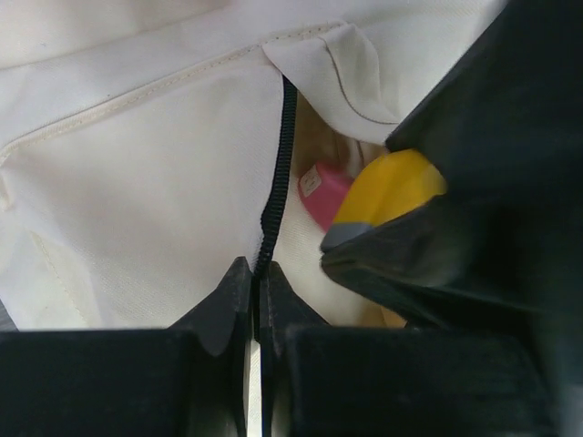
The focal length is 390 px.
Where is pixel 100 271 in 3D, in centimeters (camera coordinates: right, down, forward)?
(-9.5, 2.6, 18.7)

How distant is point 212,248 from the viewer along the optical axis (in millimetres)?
189

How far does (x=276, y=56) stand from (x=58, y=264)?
0.151m

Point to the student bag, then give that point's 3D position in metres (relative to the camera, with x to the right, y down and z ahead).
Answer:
(129, 182), at (-0.079, -0.018, 0.186)

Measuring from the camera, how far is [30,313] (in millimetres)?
203

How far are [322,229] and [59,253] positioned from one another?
13.5 cm

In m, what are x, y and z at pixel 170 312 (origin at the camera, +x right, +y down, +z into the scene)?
(-0.061, 0.047, 0.192)

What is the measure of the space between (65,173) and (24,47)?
0.066m

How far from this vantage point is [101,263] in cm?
18.7

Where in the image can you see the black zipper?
(281, 164)

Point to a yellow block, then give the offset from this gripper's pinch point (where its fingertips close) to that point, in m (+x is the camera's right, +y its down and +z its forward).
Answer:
[389,187], offset (0.047, -0.029, -0.016)

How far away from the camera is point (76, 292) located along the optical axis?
19.9cm

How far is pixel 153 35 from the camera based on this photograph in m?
0.188

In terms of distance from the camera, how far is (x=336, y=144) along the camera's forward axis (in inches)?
7.92

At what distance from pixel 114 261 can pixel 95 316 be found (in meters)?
0.035

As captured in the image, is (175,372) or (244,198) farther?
(244,198)

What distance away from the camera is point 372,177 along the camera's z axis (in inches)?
5.61

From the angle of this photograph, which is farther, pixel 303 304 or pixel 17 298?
pixel 17 298

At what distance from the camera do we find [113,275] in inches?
7.42

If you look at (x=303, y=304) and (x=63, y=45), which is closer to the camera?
(x=303, y=304)
